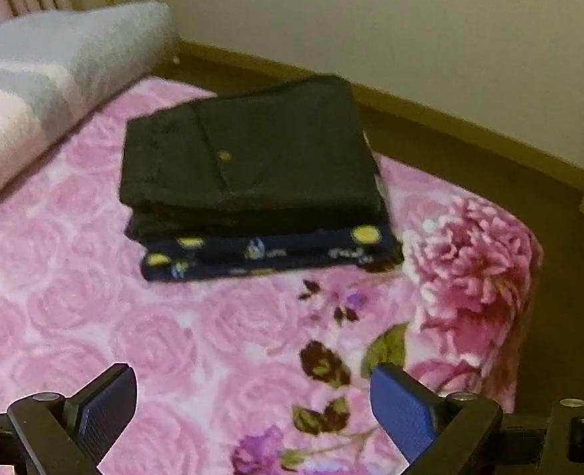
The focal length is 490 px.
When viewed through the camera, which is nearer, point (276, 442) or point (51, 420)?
point (51, 420)

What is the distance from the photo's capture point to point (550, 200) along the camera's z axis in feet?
4.449

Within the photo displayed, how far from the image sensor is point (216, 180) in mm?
553

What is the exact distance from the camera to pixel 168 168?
0.562m

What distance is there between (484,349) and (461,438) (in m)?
0.457

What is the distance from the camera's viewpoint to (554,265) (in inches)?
47.68

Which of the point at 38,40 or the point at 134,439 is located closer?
the point at 134,439

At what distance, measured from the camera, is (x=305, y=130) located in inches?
24.00

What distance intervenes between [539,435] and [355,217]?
1.539 feet

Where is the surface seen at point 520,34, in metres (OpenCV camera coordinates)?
(0.649, -0.567, 1.216)

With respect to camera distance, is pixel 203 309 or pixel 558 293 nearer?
pixel 203 309

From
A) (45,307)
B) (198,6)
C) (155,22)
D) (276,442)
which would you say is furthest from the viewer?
(198,6)

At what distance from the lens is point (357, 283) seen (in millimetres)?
566

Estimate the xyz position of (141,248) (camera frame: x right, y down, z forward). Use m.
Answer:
(-0.202, 0.014, 0.649)

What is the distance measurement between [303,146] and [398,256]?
172 mm

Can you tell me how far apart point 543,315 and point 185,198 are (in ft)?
3.196

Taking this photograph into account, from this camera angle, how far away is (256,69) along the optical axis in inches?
76.80

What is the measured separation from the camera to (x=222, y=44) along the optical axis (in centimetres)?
197.1

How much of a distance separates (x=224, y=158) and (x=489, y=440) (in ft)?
1.729

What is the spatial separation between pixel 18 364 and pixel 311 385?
0.365m

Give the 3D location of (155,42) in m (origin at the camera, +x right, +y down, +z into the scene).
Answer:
(-0.273, -0.403, 0.944)

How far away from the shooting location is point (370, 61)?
1609 mm

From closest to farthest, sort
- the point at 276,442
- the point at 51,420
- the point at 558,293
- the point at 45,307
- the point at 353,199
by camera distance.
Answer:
the point at 51,420 → the point at 276,442 → the point at 353,199 → the point at 45,307 → the point at 558,293
